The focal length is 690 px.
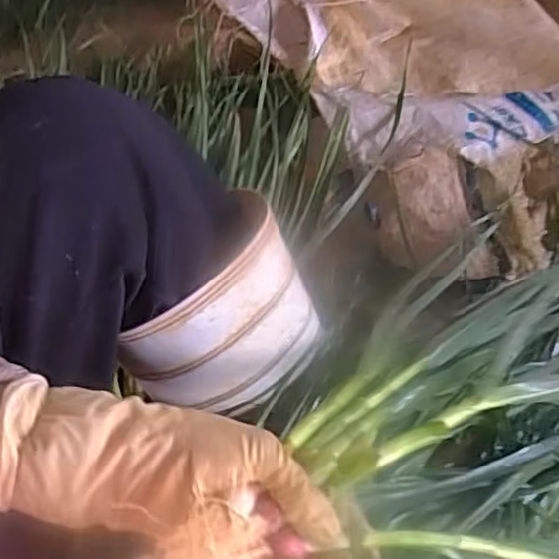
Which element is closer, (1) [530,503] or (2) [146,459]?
(2) [146,459]

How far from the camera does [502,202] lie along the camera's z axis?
0.822m

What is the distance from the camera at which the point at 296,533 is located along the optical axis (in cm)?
34.2

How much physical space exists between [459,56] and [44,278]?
2.503ft

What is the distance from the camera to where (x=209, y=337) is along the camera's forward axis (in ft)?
1.520

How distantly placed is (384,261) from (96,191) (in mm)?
486

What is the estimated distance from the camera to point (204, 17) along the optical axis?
99.1 cm

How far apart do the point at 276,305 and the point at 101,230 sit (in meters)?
0.150

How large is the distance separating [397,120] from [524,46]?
0.220m

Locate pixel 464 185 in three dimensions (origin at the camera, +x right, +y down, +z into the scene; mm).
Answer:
(224, -115, 849)

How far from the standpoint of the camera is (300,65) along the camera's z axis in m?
0.931

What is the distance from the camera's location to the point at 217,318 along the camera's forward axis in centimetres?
45.7

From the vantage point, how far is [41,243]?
0.362 meters

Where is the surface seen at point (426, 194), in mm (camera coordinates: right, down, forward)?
(174, -101, 826)

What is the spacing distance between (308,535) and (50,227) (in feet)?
0.680

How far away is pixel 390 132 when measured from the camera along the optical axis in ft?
2.899

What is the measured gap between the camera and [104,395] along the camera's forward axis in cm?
34.6

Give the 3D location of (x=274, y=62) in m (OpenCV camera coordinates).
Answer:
(-0.009, -0.297, 0.946)

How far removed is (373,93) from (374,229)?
20.8 centimetres
